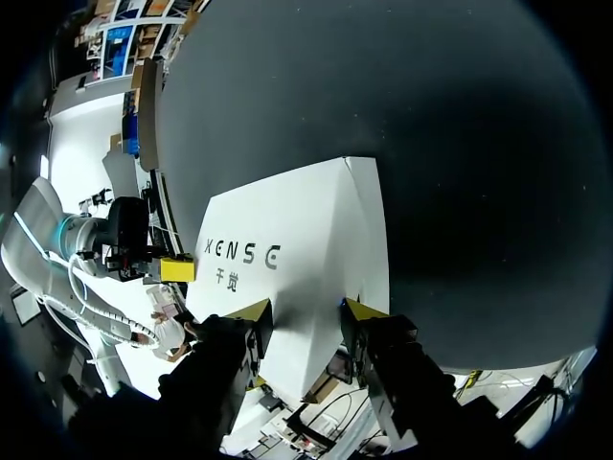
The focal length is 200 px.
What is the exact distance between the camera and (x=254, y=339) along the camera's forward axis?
0.077 meters

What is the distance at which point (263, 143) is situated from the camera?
0.200 metres

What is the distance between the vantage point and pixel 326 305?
0.101 m

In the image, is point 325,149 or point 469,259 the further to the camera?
point 325,149

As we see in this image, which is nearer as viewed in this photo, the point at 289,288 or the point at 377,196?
the point at 289,288

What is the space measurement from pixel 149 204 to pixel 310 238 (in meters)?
1.379

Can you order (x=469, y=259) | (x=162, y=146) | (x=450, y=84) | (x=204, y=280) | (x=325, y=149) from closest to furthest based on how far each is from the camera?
1. (x=450, y=84)
2. (x=469, y=259)
3. (x=325, y=149)
4. (x=204, y=280)
5. (x=162, y=146)

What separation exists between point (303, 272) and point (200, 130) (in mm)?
335

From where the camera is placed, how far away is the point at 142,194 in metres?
0.984

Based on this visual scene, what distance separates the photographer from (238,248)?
15.7 cm

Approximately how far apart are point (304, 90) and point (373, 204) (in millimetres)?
119

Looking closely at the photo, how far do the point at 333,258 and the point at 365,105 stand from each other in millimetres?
110

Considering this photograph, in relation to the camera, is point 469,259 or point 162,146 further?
point 162,146

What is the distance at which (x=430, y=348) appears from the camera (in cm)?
13.9

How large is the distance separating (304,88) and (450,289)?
0.205 metres

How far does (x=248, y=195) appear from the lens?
0.168m

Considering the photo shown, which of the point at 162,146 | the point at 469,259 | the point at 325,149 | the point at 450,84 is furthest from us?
the point at 162,146

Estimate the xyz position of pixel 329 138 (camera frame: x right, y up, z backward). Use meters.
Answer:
(0.017, 0.074, -0.151)

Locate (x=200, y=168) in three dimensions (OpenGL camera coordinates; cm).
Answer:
(-20.2, 11.6, -32.6)

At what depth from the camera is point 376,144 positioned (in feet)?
0.421

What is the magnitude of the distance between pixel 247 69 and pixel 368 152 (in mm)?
191

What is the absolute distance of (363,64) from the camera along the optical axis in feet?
0.359

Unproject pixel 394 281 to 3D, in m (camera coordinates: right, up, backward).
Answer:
(0.069, -0.041, -0.150)
